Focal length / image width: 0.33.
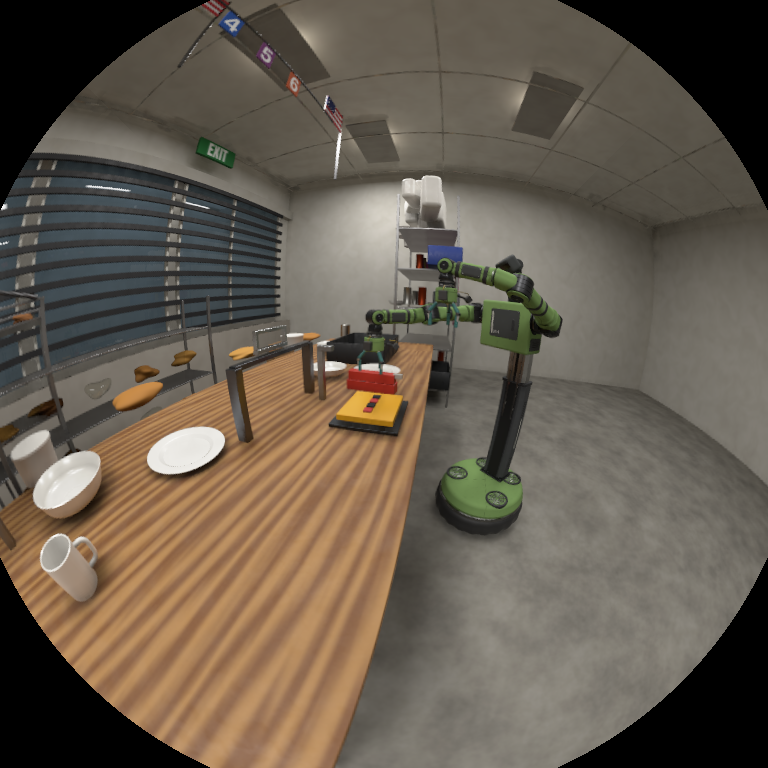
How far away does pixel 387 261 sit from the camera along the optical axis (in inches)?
184.73

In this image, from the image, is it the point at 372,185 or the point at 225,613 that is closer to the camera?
the point at 225,613

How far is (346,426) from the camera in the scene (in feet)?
2.492

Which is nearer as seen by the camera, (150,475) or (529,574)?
(150,475)

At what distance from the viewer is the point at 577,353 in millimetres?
4360

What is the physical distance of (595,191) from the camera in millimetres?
2763

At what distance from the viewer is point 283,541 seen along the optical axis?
36.3cm

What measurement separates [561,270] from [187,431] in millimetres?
5936

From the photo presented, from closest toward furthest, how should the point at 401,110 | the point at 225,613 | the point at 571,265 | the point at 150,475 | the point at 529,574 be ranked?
1. the point at 225,613
2. the point at 150,475
3. the point at 529,574
4. the point at 401,110
5. the point at 571,265

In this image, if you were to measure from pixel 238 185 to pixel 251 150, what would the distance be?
712 millimetres

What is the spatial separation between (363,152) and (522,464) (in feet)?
16.808

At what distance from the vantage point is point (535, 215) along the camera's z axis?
3.709m

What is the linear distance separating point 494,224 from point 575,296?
224.5 centimetres

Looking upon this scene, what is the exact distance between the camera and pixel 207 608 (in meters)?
0.200

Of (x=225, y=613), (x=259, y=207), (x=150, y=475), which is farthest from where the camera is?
(x=259, y=207)

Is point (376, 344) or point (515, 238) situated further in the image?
point (515, 238)

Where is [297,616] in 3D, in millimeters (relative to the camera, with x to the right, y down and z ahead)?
(-120, 323, 232)

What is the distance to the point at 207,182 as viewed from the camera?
2280 mm

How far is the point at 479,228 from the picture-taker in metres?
4.096

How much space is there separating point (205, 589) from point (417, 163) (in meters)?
5.809

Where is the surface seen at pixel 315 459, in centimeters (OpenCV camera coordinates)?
(-17.5, 19.3, 61.5)

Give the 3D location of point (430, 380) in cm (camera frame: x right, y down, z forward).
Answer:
(54.7, -4.1, 295.3)

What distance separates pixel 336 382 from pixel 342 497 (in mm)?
776
